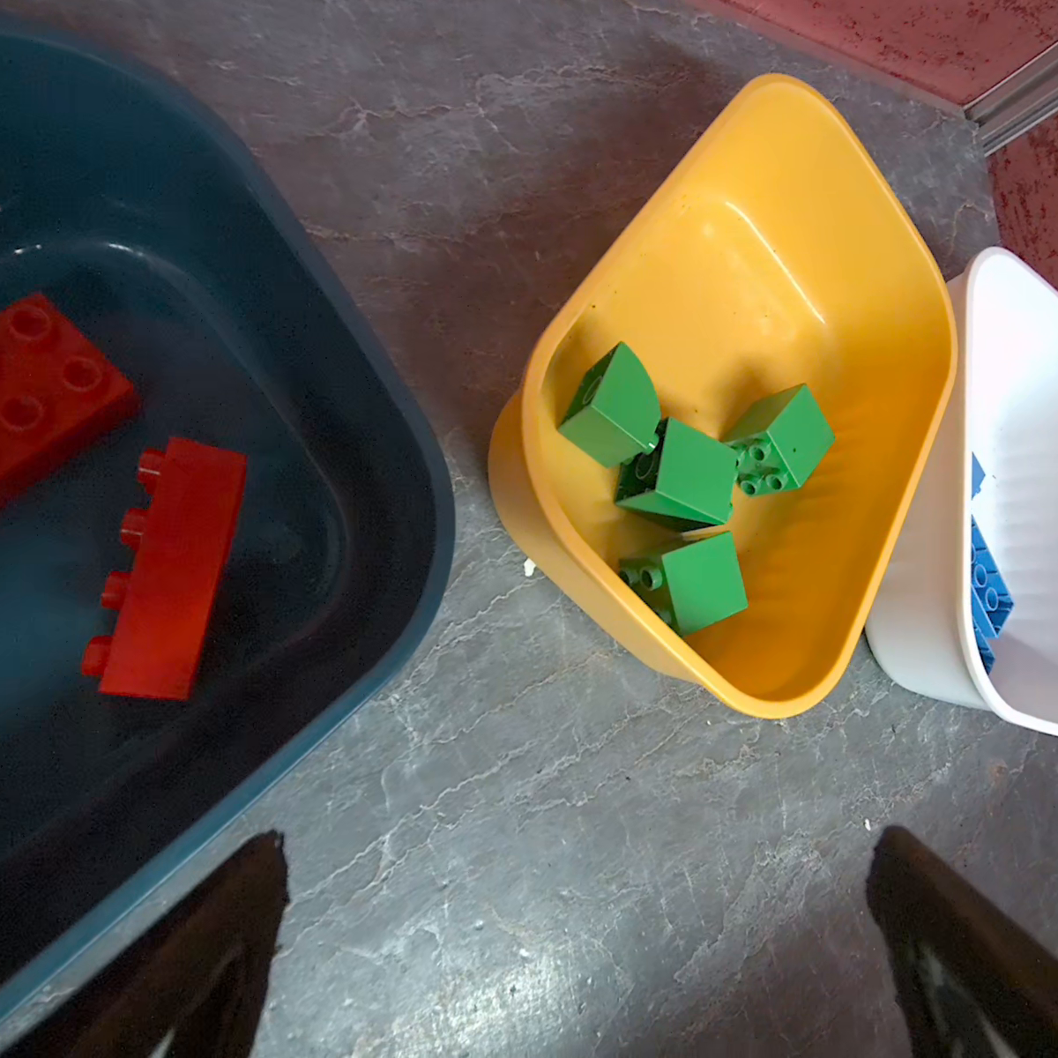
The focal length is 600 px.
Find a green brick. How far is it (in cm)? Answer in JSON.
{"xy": [611, 416], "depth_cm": 23.0}
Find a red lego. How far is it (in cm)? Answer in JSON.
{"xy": [140, 659], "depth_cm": 15.1}
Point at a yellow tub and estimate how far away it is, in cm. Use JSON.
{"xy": [770, 280], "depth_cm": 32.8}
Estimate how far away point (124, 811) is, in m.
0.160
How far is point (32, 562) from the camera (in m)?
0.166
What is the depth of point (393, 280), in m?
0.231
